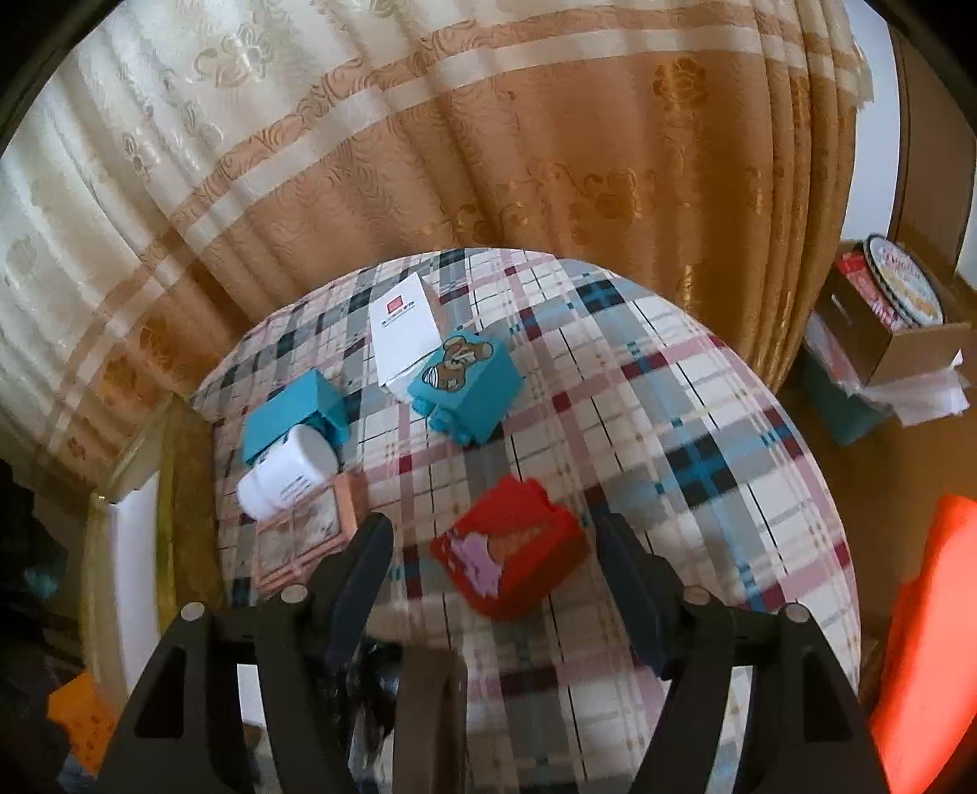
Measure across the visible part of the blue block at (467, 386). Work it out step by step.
Physical span ≈ 4.3 cm
Opposite edges: (428, 359), (506, 412)
Span in pixels = sqrt((506 - 428)^2 + (412 - 359)^2) = 94 px
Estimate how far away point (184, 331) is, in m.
0.42
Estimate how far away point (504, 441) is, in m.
0.17
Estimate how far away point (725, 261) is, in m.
0.45
